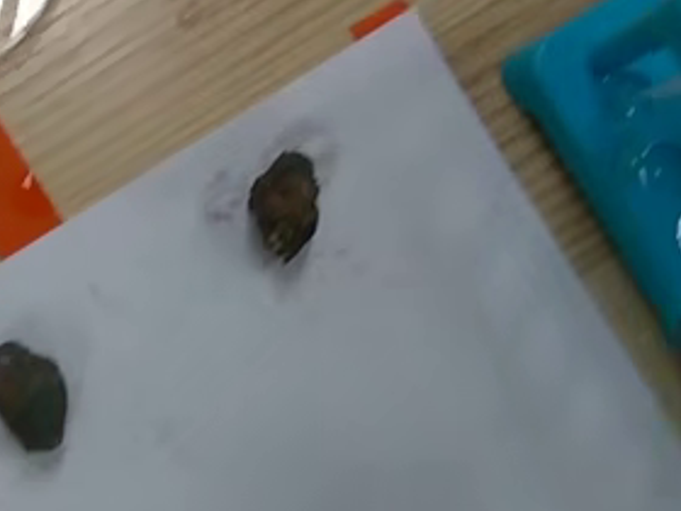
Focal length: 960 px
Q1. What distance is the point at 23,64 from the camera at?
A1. around 9.9 inches

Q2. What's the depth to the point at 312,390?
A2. around 10.3 inches

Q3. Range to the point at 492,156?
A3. around 11.1 inches

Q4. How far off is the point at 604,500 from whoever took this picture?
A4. around 11.0 inches

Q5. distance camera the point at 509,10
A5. around 11.4 inches

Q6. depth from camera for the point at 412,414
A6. around 10.6 inches

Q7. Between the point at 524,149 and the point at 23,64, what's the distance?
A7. around 5.6 inches

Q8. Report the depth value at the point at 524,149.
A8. around 11.2 inches

